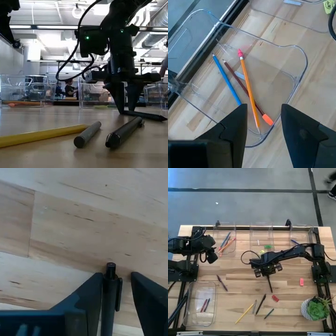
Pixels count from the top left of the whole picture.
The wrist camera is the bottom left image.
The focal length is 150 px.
The black pen located at <109, 294> relative to the end effector axis, up/down, as seen from the wrist camera?

down: 0.4 cm

Work out how far left or right the black pen located at <109, 294> is from the claw.

left: 0.7 cm

